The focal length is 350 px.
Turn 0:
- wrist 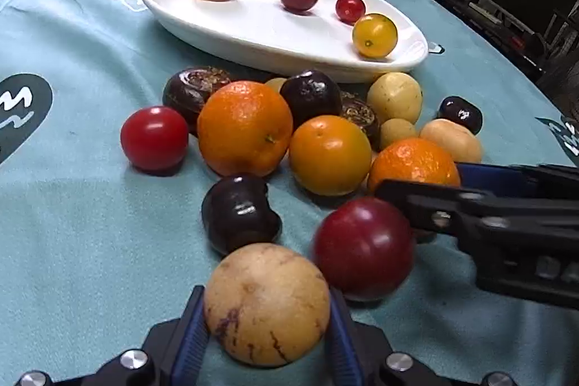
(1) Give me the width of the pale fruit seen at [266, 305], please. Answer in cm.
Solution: My estimate is 4.0 centimetres.
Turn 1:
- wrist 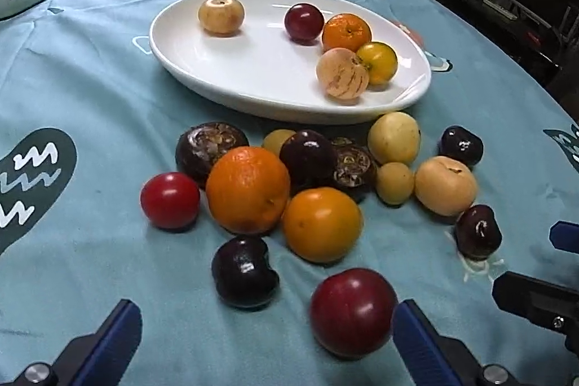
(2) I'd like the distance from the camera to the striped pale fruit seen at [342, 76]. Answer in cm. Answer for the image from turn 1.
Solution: About 24.1 centimetres from the camera.
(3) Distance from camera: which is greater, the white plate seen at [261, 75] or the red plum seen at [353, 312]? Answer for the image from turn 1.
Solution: The white plate, I'd say.
